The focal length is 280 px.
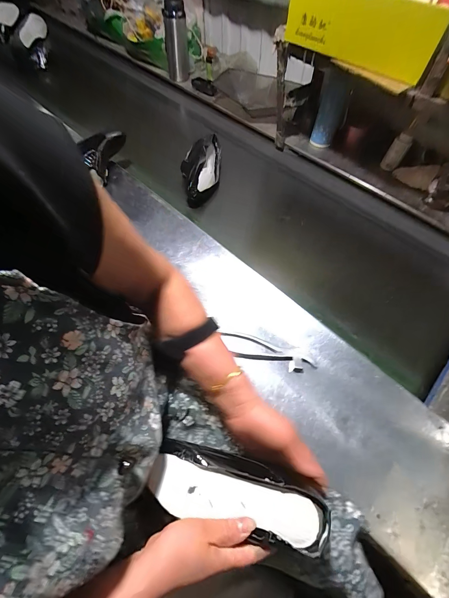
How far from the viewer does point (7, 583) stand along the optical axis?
0.177 meters

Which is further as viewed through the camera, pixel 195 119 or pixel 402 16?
pixel 195 119

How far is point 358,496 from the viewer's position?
426 mm

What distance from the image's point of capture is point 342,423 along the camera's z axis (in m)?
0.484

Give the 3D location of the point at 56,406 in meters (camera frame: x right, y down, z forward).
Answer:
(-0.121, 0.077, 0.202)

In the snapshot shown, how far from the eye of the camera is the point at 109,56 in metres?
1.239

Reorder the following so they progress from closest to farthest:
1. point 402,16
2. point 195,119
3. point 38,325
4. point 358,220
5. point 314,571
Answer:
point 38,325 < point 314,571 < point 402,16 < point 358,220 < point 195,119

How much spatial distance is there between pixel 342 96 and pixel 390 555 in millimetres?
1114

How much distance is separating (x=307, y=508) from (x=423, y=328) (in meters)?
0.436

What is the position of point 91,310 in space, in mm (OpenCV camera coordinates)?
(-111, 10, 234)

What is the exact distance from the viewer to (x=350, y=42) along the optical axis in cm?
59.3

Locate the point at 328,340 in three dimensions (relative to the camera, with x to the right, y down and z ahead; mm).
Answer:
(204, 81, 550)

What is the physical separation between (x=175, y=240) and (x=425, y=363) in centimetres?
59.1

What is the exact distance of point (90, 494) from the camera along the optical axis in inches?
9.86

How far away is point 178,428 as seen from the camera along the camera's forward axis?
16.74 inches

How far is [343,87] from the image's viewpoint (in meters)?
0.836

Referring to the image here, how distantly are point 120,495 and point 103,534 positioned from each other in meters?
0.031

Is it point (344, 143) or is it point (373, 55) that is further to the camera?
point (344, 143)

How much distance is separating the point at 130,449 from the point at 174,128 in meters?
1.126

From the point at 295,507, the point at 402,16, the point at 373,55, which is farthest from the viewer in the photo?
the point at 373,55

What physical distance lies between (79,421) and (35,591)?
10.7 centimetres

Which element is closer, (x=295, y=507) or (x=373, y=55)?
(x=295, y=507)

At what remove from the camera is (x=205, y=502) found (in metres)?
0.326
